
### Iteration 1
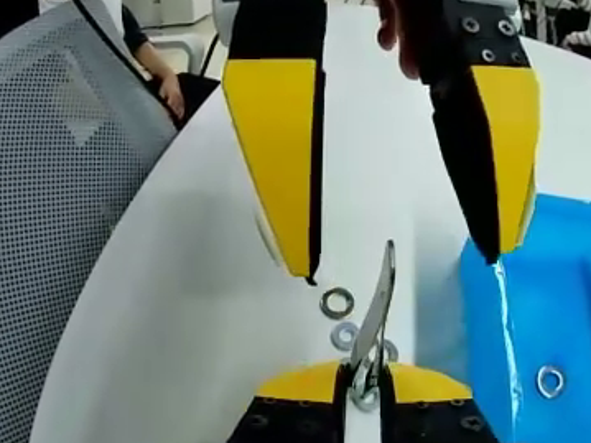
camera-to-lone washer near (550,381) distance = 13 cm

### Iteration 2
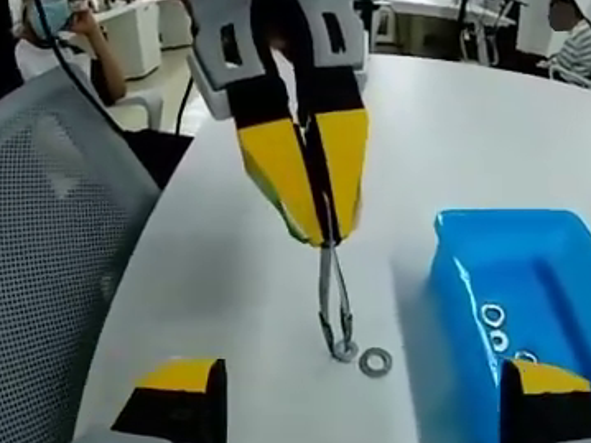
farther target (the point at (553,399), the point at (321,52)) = the point at (321,52)
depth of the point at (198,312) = 23 cm
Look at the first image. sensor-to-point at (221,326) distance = 18 cm
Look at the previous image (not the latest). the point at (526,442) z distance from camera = 12 cm

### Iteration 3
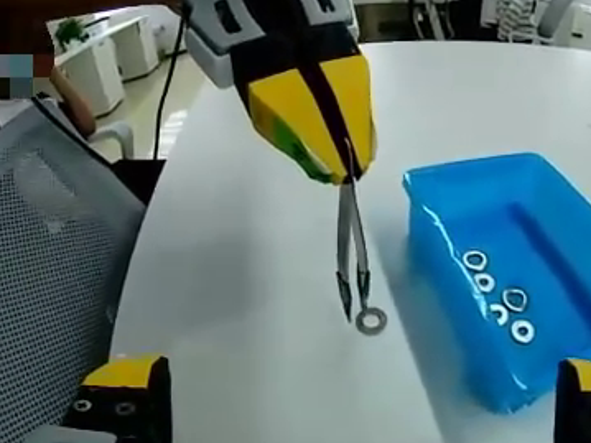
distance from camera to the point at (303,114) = 12 cm
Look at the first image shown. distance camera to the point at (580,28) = 135 cm
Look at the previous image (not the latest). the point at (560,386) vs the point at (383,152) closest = the point at (560,386)
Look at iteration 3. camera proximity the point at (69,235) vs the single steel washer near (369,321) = the single steel washer near (369,321)
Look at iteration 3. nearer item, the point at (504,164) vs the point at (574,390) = the point at (574,390)
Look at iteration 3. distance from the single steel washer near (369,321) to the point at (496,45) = 79 cm
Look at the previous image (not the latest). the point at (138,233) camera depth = 31 cm
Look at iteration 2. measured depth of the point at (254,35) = 13 cm
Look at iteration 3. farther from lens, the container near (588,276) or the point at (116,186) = the point at (116,186)
